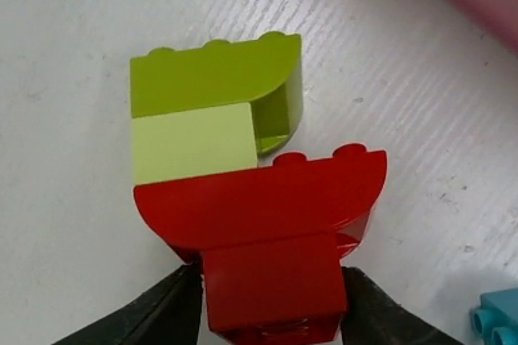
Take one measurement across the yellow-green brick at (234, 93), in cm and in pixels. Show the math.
Actual size: about 4.6 cm
Edge pixels: (131, 93), (301, 93)
Size in pixels = 301 - 131 = 170 px
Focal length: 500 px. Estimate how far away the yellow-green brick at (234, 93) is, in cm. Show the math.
Distance from the camera = focal length * actual size / size in pixels = 500 * 4.6 / 170 = 13.5 cm
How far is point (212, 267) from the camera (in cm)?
11.8
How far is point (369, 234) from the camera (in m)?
0.173
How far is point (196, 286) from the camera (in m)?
0.142
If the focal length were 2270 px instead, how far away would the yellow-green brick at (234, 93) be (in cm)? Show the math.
Distance from the camera = focal length * actual size / size in pixels = 2270 * 4.6 / 170 = 61.4 cm
